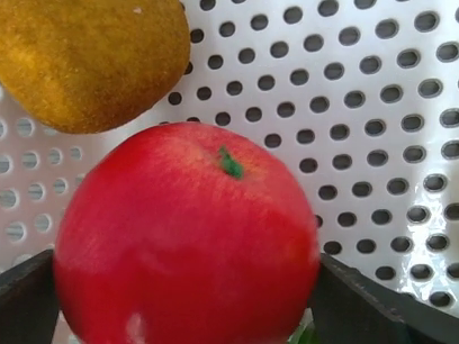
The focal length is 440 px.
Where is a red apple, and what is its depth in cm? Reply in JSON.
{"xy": [188, 254], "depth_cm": 10.3}
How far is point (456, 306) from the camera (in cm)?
15.5
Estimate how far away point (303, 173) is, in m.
0.164
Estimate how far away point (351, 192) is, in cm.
15.9
